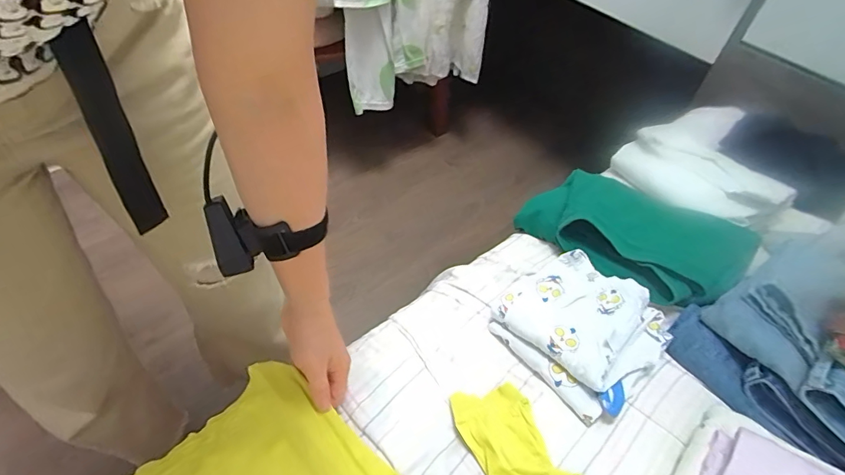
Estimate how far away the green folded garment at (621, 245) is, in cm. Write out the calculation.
Opposite edges: (526, 201), (740, 280)
Actual size ≈ 32.7 cm
Apparent size = √((740 − 526)² + (280 − 201)²) = 228 px
Focal length ≈ 460 px
Depth = focal length × actual size / apparent size = 460 × 32.7 / 228 = 66.0 cm
